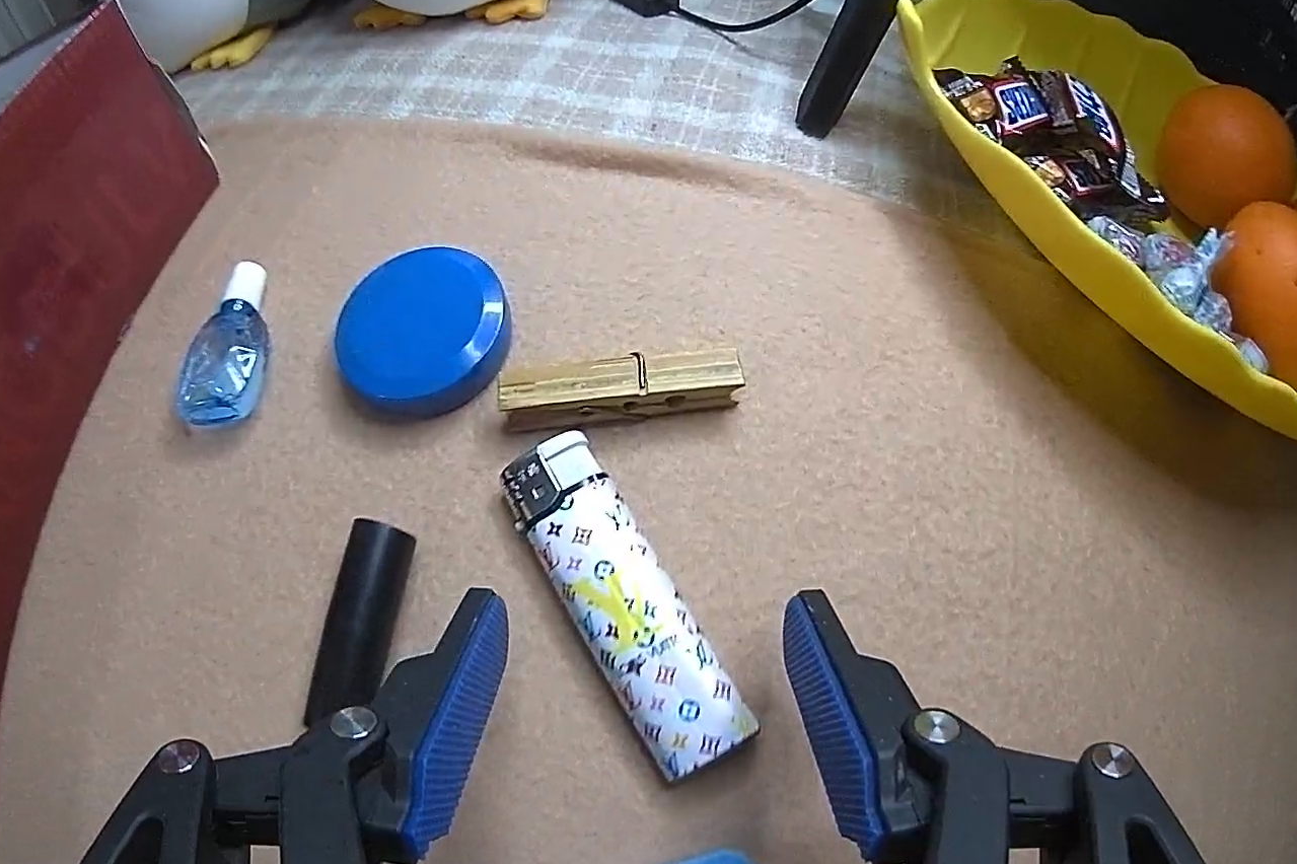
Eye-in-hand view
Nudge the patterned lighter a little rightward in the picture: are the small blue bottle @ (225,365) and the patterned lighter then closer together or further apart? further apart
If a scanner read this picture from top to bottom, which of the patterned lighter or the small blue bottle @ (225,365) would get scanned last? the patterned lighter
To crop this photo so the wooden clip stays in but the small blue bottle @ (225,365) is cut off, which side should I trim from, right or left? left
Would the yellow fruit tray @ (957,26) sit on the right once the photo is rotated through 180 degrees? no
